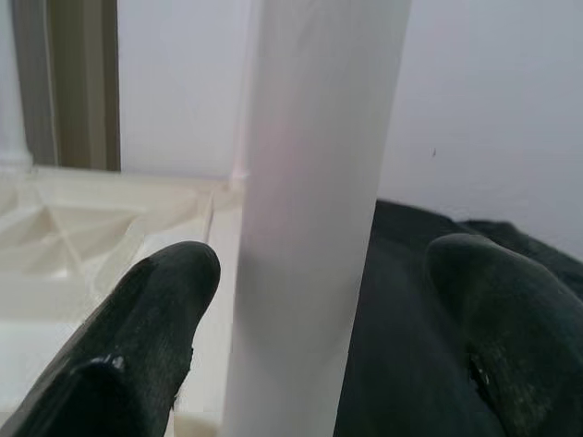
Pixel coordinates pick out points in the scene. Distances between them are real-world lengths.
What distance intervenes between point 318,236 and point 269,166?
0.021 m

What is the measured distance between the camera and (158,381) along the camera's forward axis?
0.063 metres

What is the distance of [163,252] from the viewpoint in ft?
0.268

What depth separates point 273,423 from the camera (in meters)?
0.105

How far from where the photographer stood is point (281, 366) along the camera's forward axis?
10.2 cm

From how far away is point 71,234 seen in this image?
1.116 ft

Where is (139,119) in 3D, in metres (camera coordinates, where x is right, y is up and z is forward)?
(-0.227, 0.148, 0.558)

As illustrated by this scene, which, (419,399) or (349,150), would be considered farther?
(419,399)

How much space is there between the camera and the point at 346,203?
92mm

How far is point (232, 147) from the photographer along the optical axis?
0.556 metres

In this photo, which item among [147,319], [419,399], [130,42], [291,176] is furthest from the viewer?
[130,42]

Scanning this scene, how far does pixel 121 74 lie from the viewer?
0.545 meters

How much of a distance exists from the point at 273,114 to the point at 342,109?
16 mm

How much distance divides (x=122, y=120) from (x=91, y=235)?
27.3 cm

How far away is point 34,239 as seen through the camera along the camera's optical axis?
34.6cm

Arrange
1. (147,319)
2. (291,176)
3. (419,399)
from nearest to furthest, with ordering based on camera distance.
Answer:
(147,319) → (291,176) → (419,399)

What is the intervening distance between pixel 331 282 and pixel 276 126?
42 millimetres

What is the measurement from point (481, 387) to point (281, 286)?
4.9 cm

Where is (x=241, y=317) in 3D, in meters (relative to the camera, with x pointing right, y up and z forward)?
(-0.014, -0.027, 0.105)

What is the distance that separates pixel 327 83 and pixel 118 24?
56.9cm

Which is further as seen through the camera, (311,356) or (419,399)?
(419,399)

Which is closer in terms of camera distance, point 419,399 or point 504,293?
point 504,293

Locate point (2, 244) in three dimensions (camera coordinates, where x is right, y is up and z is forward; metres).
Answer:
(-0.252, -0.023, 0.328)
